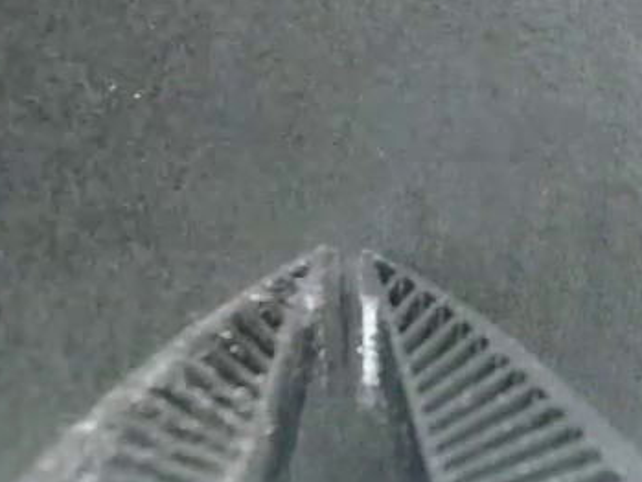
**How far does the spot at pixel <365, 179> lie from the point of view of this shot in centimetres? Format: JSON**
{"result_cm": 18.0}

**The spot at pixel <493, 175> closer than 30 centimeters to the lens? Format: JSON**
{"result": true}

**Out of the spot at pixel <330, 170> and the spot at pixel <436, 389>, which is closer in? Format: JSON**
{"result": "spot at pixel <436, 389>"}

**Depth to the spot at pixel <479, 8>, please. [centimetres] Format: JSON**
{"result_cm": 19.7}

**Work out how far the spot at pixel <188, 401> is from the camera's viewpoint. [centimetres] Format: JSON**
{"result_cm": 10.2}

**Please tell me the depth of the spot at pixel <131, 457> as seen from the camera. [centimetres] Format: JSON**
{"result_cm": 9.5}

**Estimate, in the real 3D scene, the distance from the spot at pixel <436, 389> to the spot at pixel <365, 179>. [centimetres] Format: JSON**
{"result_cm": 8.1}

